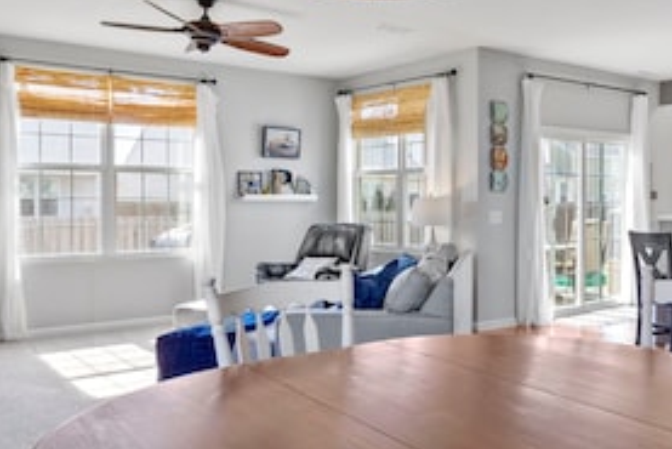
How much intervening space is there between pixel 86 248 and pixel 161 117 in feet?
4.52

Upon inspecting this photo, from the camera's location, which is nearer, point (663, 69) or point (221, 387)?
point (221, 387)

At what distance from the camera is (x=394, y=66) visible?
7502 millimetres

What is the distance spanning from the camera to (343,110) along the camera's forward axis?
816cm

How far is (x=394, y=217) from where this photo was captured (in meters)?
7.71

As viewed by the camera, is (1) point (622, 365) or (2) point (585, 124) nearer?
(1) point (622, 365)

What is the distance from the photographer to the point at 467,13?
5.29 metres

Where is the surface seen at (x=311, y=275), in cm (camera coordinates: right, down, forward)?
(-17, 45, 670)

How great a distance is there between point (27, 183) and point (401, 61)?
3536 mm

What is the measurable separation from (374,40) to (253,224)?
2535 millimetres

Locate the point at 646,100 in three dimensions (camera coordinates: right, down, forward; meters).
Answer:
(3.48, -1.39, 7.66)

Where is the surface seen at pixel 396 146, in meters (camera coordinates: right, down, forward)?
(0.67, -0.82, 7.65)

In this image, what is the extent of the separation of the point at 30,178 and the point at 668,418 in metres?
6.39

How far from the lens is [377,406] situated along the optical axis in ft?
5.48

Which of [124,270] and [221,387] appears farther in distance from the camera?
[124,270]

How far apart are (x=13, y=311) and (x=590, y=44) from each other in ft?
17.8

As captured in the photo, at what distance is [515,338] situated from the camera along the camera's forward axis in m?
2.39

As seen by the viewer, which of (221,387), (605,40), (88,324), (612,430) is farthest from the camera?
(88,324)

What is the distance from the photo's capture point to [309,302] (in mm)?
2617

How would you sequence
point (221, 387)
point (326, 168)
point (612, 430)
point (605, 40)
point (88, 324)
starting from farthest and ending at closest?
point (326, 168), point (88, 324), point (605, 40), point (221, 387), point (612, 430)

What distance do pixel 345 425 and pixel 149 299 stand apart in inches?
239

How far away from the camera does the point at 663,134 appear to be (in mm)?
7756

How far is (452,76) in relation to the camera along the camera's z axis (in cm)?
675
